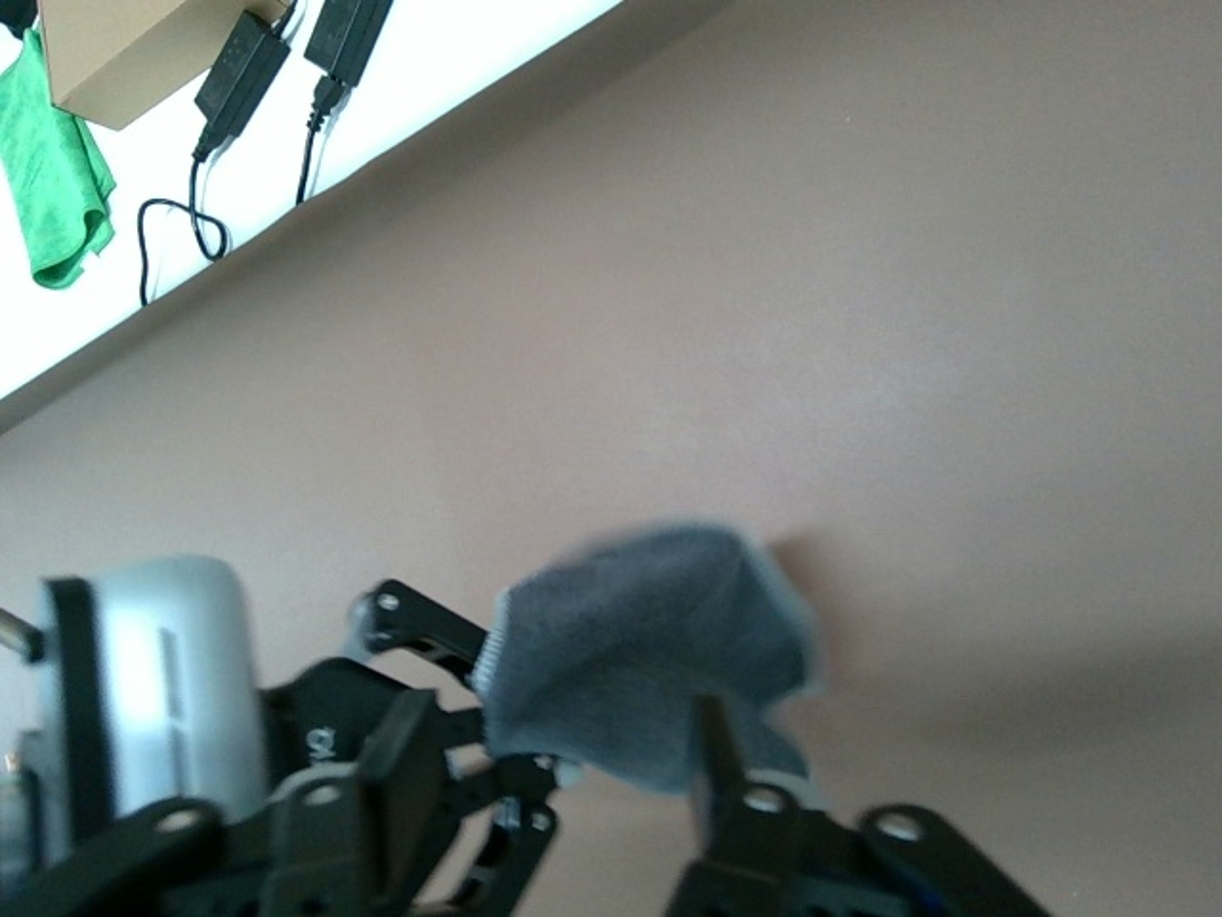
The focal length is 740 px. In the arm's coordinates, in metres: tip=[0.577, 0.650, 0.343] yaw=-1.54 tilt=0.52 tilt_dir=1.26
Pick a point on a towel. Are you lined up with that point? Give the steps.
Towel: at (604, 648)
Where the gripper would land: (649, 686)
Error right in the image ≈ -0.010 m
Error up in the image ≈ 0.011 m
Image right, in the arm's axes = (cos(yaw), sin(yaw)) = (cos(-1.54), sin(-1.54)) = (0.031, -1.000)
Image up, in the arm's axes = (-sin(yaw), cos(yaw)) = (1.000, 0.031)
Move = error right · image right + error up · image up = -0.010 · (0.031, -1.000) + 0.011 · (1.000, 0.031) = (0.011, 0.010) m
Goal = tip + move = (0.577, 0.650) + (0.011, 0.010) = (0.588, 0.660) m
Length of the move = √(0.011² + 0.010²) = 0.015 m
Lined up (within 0.02 m)? 0.015 < 0.02, so yes
